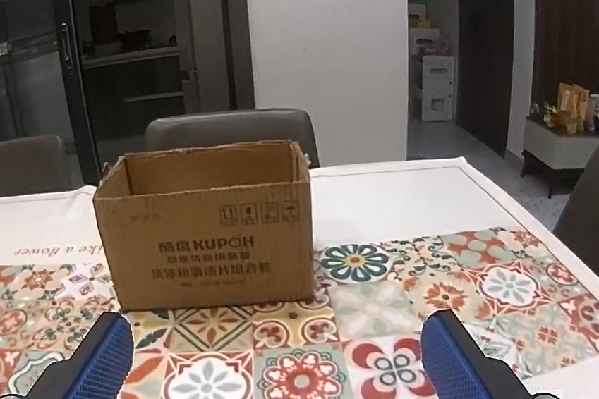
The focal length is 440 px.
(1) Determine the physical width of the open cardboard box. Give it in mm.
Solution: 229 mm
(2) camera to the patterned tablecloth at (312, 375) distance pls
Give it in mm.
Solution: 396 mm
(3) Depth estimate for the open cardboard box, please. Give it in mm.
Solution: 451 mm
